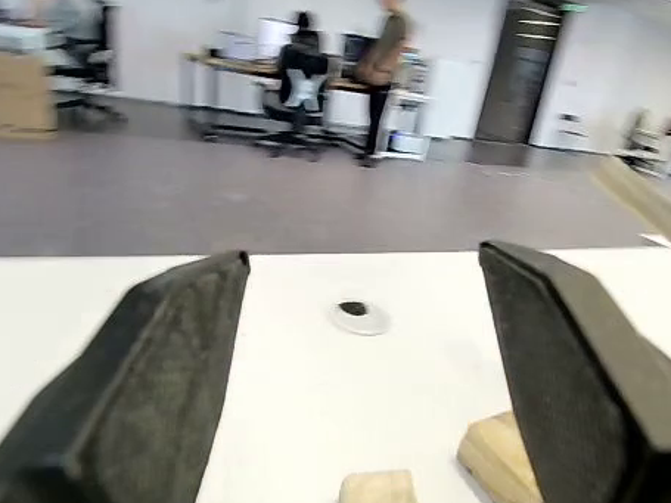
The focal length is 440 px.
How far are the spot at pixel [490, 247] and the spot at pixel [471, 443] from each other? Give it in millimetres. Roughly is fine. Just the number. 244
distance camera the spot at pixel [174, 496]
Give it in millimetres. Roughly is fine. Just the number. 68
i need the depth for the spot at pixel [499, 432]
Give it in millimetres. Roughly is fine. Just the number. 289
